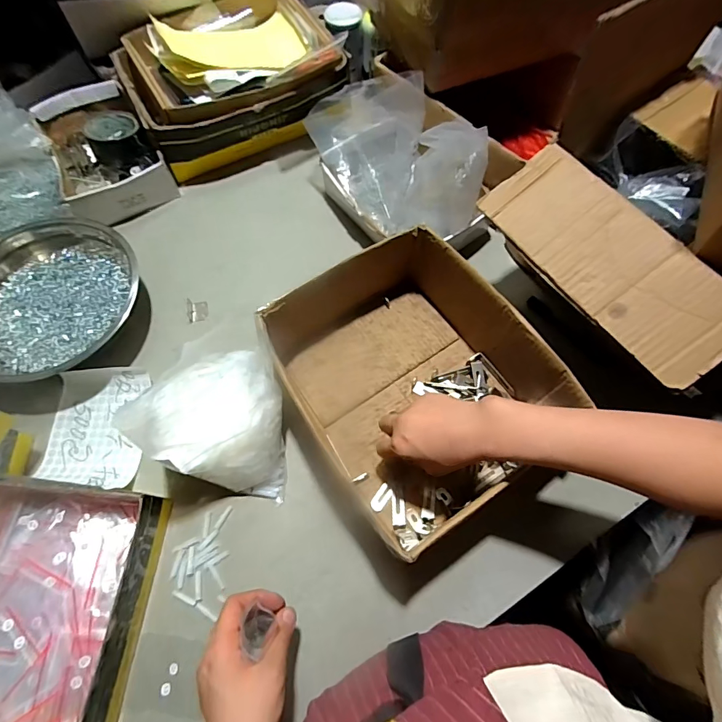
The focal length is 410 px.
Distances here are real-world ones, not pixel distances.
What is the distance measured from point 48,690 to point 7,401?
34.7cm

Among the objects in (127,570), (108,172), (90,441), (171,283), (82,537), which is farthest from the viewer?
(108,172)

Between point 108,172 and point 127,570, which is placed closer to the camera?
point 127,570

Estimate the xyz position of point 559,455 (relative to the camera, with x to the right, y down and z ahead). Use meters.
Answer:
(0.167, 0.079, 0.345)

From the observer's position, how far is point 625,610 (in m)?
0.793

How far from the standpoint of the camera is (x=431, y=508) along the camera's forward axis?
49.0 centimetres

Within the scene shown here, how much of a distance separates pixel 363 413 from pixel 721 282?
0.404 metres

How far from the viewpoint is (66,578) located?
433 millimetres

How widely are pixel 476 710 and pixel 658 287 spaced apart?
403 mm

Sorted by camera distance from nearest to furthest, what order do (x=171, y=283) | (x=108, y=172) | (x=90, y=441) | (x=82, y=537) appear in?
(x=82, y=537) < (x=90, y=441) < (x=171, y=283) < (x=108, y=172)

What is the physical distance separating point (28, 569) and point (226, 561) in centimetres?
20.3

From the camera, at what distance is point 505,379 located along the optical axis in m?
0.546

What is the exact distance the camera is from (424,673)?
335 mm

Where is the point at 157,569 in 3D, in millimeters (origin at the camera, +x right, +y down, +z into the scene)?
(-233, 239, 470)

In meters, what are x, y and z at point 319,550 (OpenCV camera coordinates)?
(-0.048, 0.224, 0.484)

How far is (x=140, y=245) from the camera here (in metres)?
0.651

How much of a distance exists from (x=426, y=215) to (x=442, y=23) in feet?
0.749

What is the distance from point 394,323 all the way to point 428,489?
0.756ft

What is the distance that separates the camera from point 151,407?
47.8 cm

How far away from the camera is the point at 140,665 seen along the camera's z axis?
43.5cm

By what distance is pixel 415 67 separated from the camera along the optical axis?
24.38 inches

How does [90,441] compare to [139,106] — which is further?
[139,106]

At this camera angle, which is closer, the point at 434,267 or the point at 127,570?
the point at 127,570
